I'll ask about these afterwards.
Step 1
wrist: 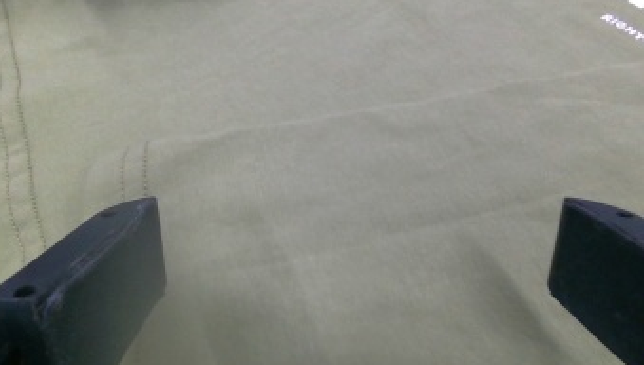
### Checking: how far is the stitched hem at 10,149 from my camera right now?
Approximately 0.154m.

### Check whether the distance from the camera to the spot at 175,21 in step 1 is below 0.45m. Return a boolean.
True

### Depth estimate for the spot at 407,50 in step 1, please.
The spot at 407,50 in step 1 sits about 0.168m away.

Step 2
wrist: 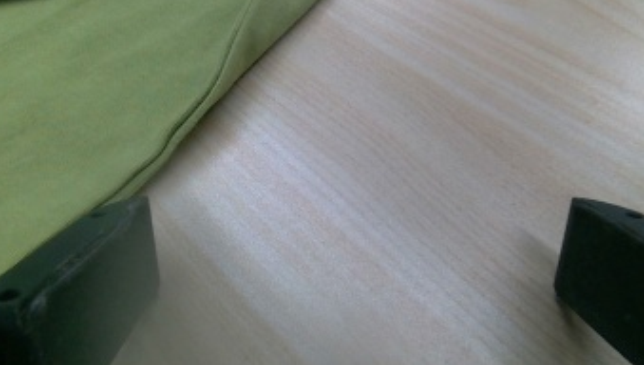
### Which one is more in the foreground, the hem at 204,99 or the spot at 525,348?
The spot at 525,348, by the look of it.

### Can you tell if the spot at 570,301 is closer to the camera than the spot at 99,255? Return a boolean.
False

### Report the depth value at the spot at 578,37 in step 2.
I'd estimate 0.136m.

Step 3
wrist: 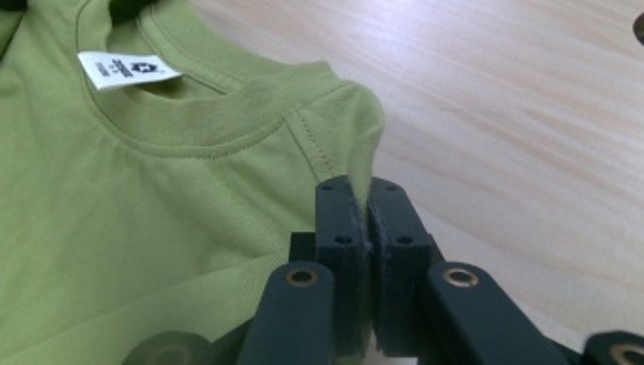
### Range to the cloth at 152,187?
Around 0.170m.

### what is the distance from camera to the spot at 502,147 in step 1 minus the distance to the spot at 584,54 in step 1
That's about -0.022m.

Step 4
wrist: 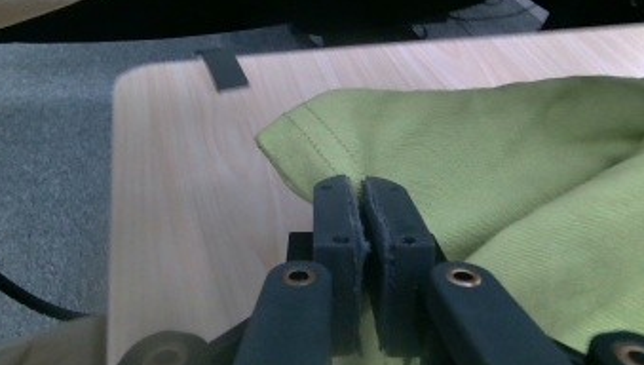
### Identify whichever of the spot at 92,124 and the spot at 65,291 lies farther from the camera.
The spot at 92,124.

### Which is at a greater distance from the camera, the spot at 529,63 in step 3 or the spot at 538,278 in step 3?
The more distant is the spot at 529,63 in step 3.

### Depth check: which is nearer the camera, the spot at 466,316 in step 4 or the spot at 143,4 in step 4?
The spot at 466,316 in step 4.

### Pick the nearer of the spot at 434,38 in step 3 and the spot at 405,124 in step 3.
It's the spot at 405,124 in step 3.

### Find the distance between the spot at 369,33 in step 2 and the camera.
Approximately 0.136m.

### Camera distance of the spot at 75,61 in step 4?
It's roughly 1.353m from the lens.

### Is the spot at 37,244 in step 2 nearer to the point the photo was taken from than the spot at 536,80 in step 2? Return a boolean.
True

